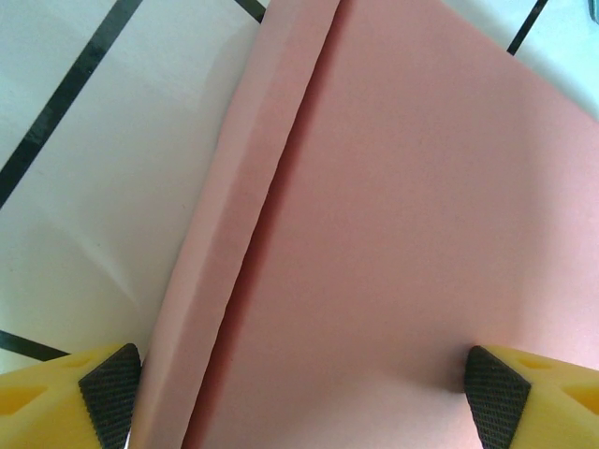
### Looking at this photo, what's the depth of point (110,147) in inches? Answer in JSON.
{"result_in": 3.4}

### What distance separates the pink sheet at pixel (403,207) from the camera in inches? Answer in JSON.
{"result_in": 4.2}

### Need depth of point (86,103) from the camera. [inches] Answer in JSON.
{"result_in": 3.2}

